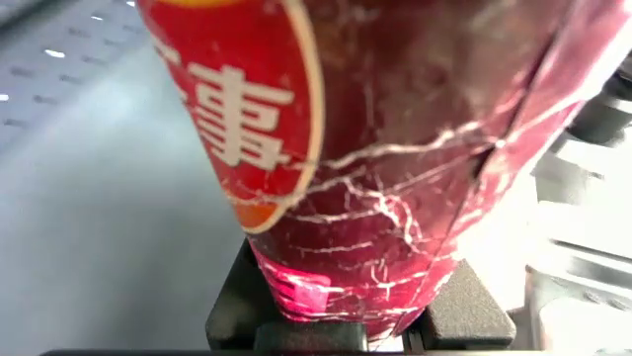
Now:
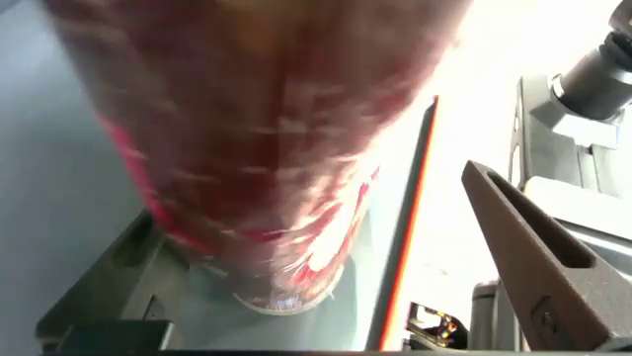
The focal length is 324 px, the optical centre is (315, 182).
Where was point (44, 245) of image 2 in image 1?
[133, 271]
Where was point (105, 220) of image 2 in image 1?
[178, 249]
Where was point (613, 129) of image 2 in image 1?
[618, 151]
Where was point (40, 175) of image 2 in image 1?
[126, 213]
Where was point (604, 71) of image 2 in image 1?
[602, 99]
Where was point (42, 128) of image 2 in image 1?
[124, 174]
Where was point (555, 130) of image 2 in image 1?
[561, 154]
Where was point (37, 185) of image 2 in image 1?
[123, 222]
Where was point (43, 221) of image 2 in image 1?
[131, 251]
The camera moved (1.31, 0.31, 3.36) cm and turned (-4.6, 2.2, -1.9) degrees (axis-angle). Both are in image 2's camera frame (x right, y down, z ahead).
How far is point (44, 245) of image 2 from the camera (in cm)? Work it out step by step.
In image 1: (133, 271)
Lens distortion: small
Corrected for the turn = (133, 271) rotated by (4.6, -2.2, 1.9) degrees = (117, 239)
Disparity in x = 117 - 44 = 73 px
Pixels from centre = 117 - 315 = -198 px
Depth = (focal length × move right - pixels from centre × move ahead) / disparity = (324 × 1.31 - (-198) × 3.36) / 73 = (424.44 - (-665.28)) / 73 = 1089.72 / 73 = 14.9 cm
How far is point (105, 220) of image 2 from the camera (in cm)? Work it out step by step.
In image 1: (178, 249)
Lens distortion: small
Corrected for the turn = (178, 249) rotated by (4.6, -2.2, 1.9) degrees = (163, 218)
Disparity in x = 163 - 105 = 58 px
Pixels from centre = 163 - 315 = -152 px
Depth = (focal length × move right - pixels from centre × move ahead) / disparity = (324 × 1.31 - (-152) × 3.36) / 58 = (424.44 - (-510.72)) / 58 = 935.16 / 58 = 16.1 cm
